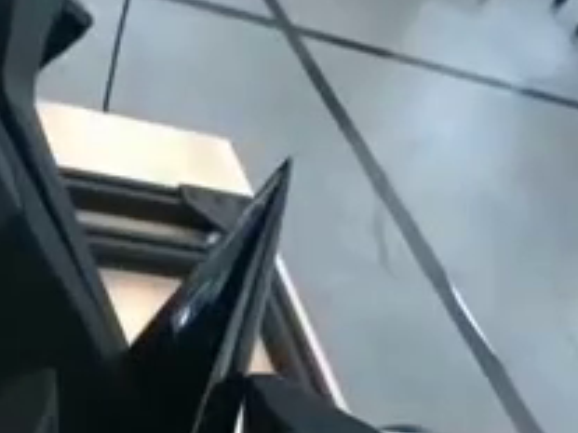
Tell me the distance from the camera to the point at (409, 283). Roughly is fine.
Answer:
2.5 m
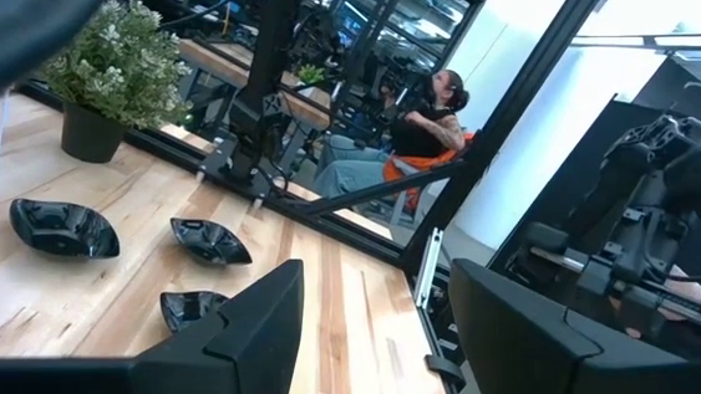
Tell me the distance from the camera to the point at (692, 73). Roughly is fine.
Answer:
3.5 m
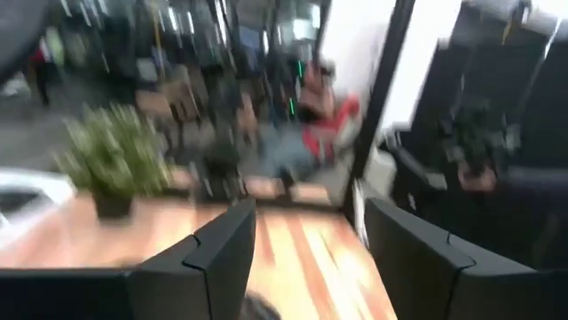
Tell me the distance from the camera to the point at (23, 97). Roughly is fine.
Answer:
3.0 m
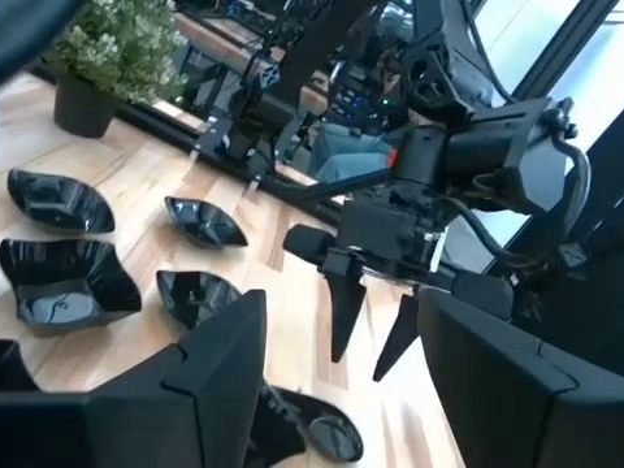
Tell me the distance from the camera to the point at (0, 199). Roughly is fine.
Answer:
0.4 m
